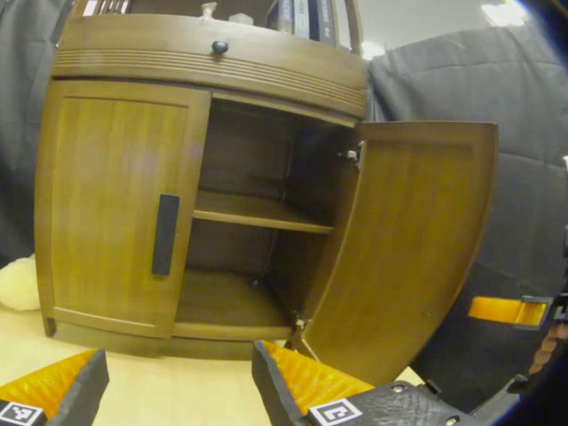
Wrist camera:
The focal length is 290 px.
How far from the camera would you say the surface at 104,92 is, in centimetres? 28.5 centimetres
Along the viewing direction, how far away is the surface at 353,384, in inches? 3.9 inches
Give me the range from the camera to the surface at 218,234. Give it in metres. 0.678 metres
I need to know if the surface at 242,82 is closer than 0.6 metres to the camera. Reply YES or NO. YES
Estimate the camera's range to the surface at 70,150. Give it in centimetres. 28.8 centimetres
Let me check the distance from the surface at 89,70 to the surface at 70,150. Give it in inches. 5.2 inches
